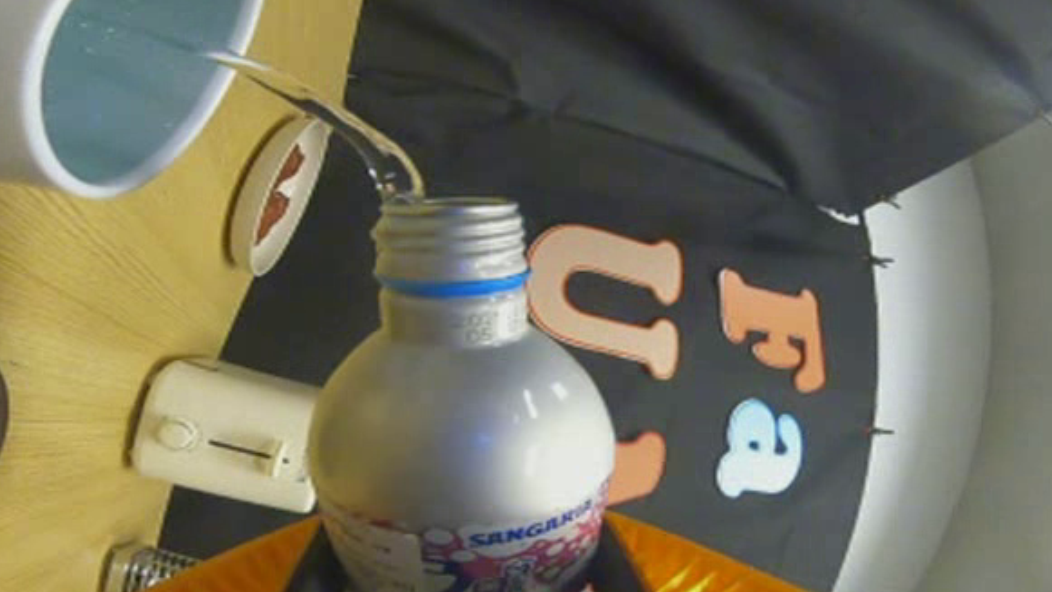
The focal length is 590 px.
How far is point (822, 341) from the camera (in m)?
0.986
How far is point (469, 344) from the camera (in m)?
0.107
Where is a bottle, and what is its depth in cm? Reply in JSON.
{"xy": [462, 420], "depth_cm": 10.1}
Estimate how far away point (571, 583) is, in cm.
12.0
